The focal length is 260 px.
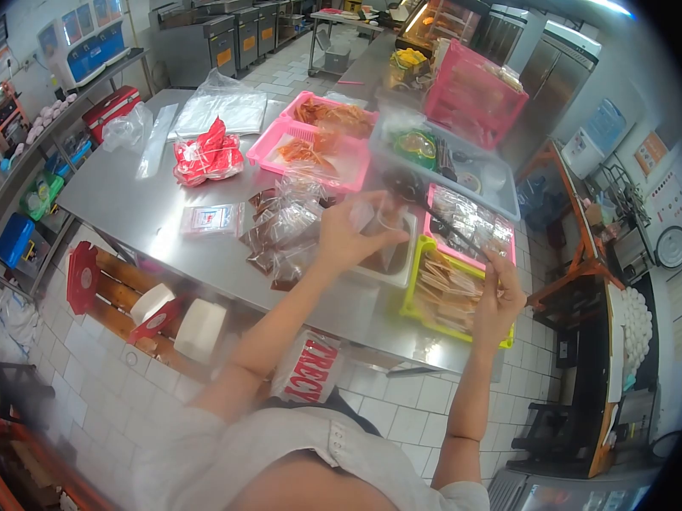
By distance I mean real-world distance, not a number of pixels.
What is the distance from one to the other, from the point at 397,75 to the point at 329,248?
4.011 feet

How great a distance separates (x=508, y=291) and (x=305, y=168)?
1.651 feet

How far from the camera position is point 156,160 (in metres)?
0.596

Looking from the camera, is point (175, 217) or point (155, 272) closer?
point (175, 217)

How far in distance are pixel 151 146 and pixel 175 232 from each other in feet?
1.195

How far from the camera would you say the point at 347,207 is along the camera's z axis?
0.307m

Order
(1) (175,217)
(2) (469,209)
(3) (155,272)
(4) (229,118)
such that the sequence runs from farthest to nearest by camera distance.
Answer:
(3) (155,272), (4) (229,118), (2) (469,209), (1) (175,217)

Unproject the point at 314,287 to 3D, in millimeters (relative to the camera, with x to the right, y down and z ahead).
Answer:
(-33, 40, 328)

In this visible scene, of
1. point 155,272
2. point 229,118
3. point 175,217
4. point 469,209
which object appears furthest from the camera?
point 155,272

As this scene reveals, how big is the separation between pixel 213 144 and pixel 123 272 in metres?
0.675

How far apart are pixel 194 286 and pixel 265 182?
485 mm

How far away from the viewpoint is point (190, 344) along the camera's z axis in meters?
0.664

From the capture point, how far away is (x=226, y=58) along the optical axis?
1600 millimetres

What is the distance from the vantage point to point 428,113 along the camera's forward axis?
78.7cm

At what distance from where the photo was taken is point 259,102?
762mm

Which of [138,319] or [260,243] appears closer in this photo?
[260,243]

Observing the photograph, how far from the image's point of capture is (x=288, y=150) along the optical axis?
682mm

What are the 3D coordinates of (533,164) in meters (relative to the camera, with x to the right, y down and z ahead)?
(1.561, -0.730, 1.584)

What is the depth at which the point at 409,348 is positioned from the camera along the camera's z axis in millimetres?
516

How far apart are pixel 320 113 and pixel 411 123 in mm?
285

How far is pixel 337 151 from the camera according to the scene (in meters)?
0.704

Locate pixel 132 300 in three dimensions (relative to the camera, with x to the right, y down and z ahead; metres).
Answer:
(-0.783, 0.166, 0.749)

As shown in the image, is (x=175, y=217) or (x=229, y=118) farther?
(x=229, y=118)
